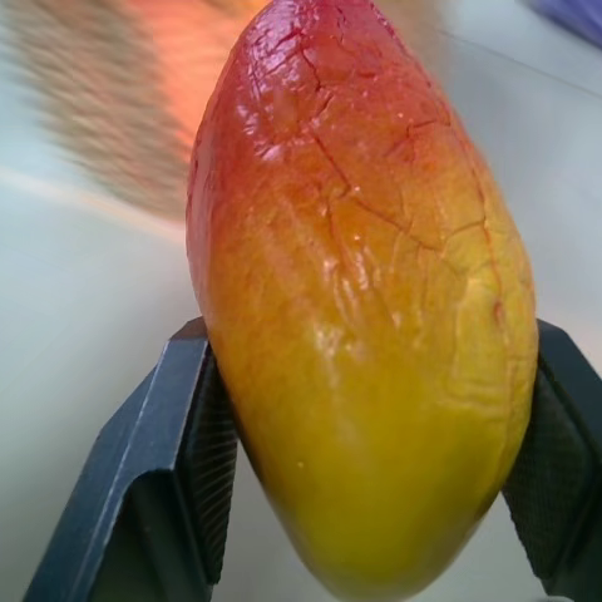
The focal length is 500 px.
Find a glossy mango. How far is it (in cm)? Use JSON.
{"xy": [359, 260], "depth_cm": 5.8}
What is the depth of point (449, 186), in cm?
6.3
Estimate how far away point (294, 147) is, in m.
0.064
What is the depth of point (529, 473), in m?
0.071
